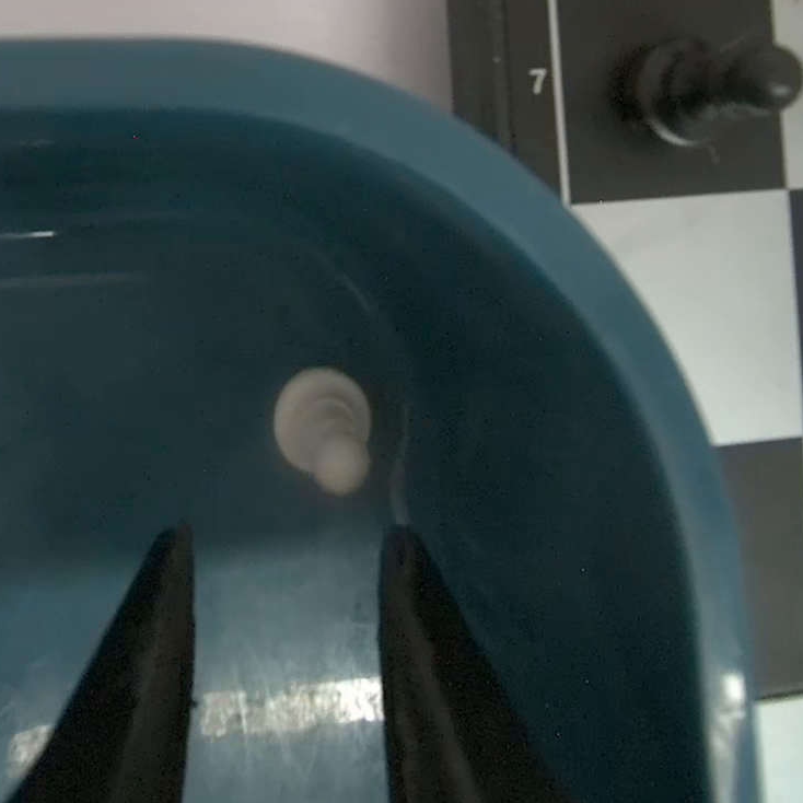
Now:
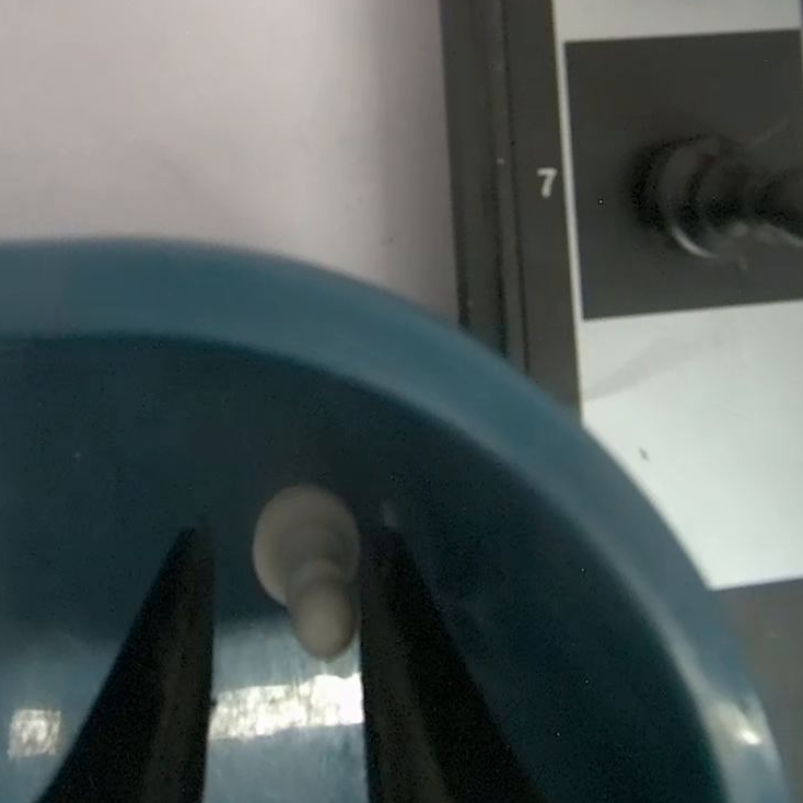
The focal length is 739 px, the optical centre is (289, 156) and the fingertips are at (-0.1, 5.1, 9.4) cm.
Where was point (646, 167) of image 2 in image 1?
[626, 68]
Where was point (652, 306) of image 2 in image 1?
[633, 194]
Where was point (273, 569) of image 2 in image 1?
[292, 433]
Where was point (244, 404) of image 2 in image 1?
[263, 291]
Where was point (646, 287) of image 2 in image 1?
[626, 176]
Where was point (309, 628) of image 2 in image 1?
[328, 471]
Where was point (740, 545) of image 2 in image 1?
[714, 408]
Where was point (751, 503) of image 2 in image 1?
[723, 371]
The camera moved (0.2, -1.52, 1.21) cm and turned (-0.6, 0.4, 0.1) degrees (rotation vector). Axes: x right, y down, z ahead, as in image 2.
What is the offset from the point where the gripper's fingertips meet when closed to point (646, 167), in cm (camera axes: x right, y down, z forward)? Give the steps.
In image 1: (626, 68)
Lens distortion: small
Corrected for the turn = (626, 68) rotated by (0.6, -0.4, -0.1) degrees = (620, 60)
Shift in y = 60 - 167 = -107 px
Pixels from centre = 60 - 156 = -96 px
Depth = (focal length · move down - pixels from centre · move ahead) / shift = (739 · (-1.52) - (-96) · 1.21) / (-107) = (-1123.28 - (-116.16)) / (-107) = -1007.12 / (-107) = 9.4 cm
Right of the camera = (x - centre x) · depth / focal length = (646 - 289) · 9.4 / 739 = 4.5 cm
Down from the camera = (y - centre y) · depth / focal length = (167 - 156) · 9.4 / 739 = 0.1 cm
Offset = (right, down, depth) - fingertips = (4.5, 0.1, 9.4) - (-0.1, 5.1, 9.4) = (4.6, -5.0, 0.0) cm
Between the fingers? no
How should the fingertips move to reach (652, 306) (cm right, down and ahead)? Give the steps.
In image 1: (633, 194)
Lens distortion: small
Corrected for the turn = (633, 194) rotated by (0.6, -0.4, -0.1) degrees = (627, 186)
Shift in y = 186 - 306 = -120 px
Pixels from centre = 186 - 156 = 30 px
Depth = (focal length · move down - pixels from centre · move ahead) / shift = (739 · (-1.52) - 30 · 1.21) / (-120) = (-1123.28 - 36.3) / (-120) = -1159.58 / (-120) = 9.7 cm
Right of the camera ≈ 4.8 cm
Down from the camera ≈ 1.8 cm
Offset = (right, down, depth) - fingertips = (4.8, 1.8, 9.7) - (-0.1, 5.1, 9.4) = (4.9, -3.3, 0.3) cm
Between the fingers? no
